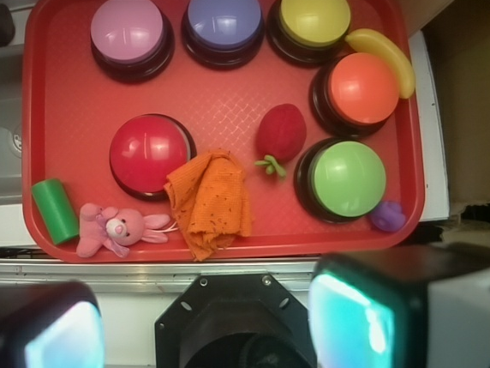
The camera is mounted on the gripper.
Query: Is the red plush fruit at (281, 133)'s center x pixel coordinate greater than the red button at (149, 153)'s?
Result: yes
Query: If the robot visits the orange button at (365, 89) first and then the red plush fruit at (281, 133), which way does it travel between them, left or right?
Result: left
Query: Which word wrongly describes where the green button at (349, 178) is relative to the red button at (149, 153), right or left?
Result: left
